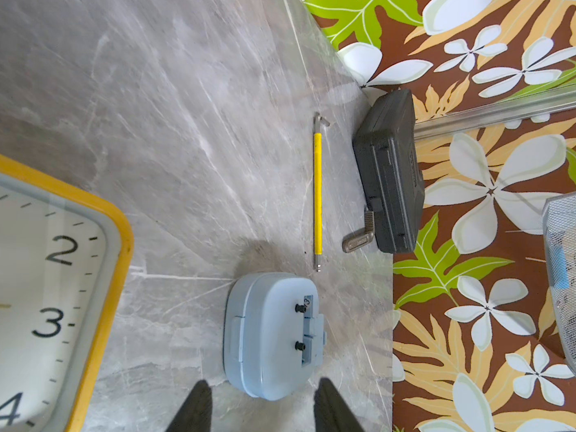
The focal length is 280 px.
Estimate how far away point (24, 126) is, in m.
0.125
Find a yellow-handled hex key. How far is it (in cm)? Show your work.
Pixel: (320, 122)
Edge pixels: (321, 116), (321, 269)
Size in pixels = 269 − 116 = 153 px
Physical size ≈ 18.7 cm
Distance from the camera = focal length × physical size / size in pixels = 280 × 18.7 / 153 = 34.2 cm
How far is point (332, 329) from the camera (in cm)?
38.0
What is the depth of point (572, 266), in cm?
43.8
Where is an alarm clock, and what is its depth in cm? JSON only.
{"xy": [1, 252], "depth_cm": 9.7}
